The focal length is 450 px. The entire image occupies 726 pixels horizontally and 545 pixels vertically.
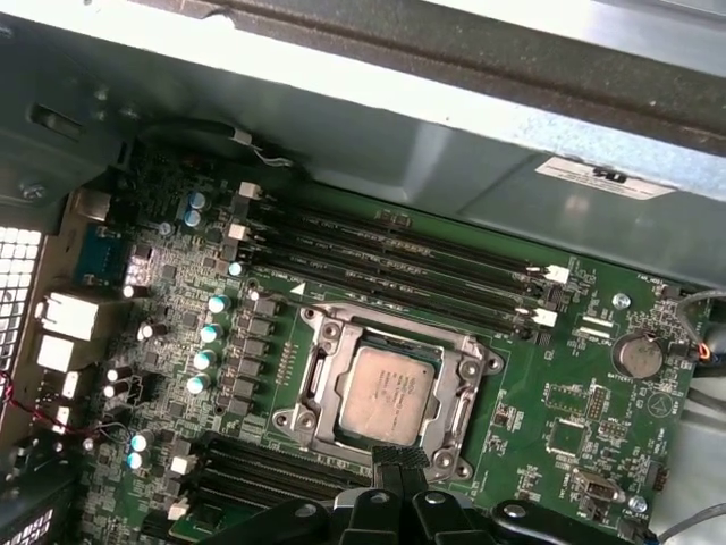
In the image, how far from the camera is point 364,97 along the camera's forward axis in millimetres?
74

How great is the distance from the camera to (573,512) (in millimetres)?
221

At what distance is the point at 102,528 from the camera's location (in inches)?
9.05

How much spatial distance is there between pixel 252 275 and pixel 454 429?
12.5cm

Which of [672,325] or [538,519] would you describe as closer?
[538,519]

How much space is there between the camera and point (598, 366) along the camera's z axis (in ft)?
0.721

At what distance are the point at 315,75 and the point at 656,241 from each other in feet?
0.475

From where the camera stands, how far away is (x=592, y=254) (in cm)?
21.4

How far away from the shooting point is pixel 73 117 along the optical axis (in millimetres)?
153

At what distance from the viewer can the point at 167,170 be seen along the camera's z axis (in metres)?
0.227

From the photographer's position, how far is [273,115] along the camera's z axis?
14.6 centimetres

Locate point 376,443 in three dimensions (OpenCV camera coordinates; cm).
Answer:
(0.6, 8.1, 22.0)

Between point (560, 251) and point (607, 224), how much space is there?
0.208ft

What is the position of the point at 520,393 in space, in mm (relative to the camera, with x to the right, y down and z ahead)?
(78, 57, 221)

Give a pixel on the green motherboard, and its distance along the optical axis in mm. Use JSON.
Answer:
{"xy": [567, 426], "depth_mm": 221}

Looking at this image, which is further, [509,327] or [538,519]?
[509,327]

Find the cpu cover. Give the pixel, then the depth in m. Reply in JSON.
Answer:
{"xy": [456, 397], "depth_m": 0.216}

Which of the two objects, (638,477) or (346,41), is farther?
(638,477)

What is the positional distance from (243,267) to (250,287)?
0.011 m
